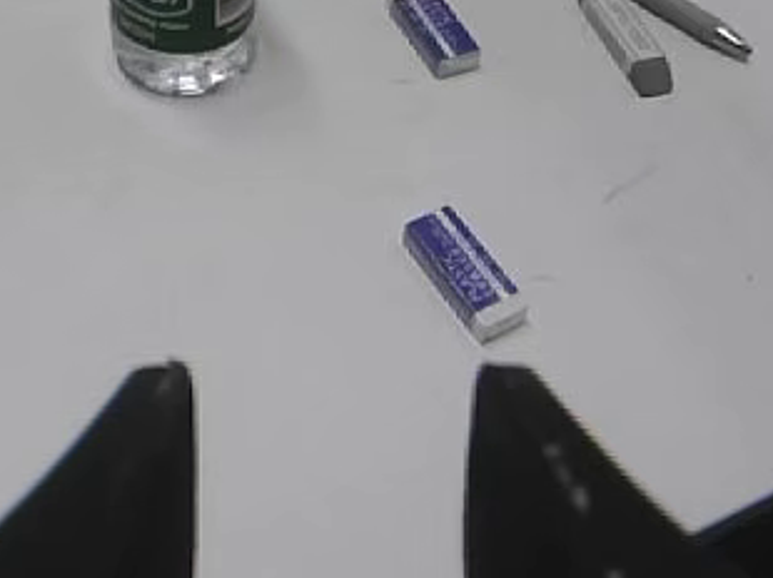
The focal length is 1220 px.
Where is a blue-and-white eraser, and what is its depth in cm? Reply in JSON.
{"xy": [437, 237], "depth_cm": 43.3}
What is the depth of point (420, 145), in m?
0.478
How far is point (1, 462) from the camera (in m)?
0.377
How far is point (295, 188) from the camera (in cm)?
45.9
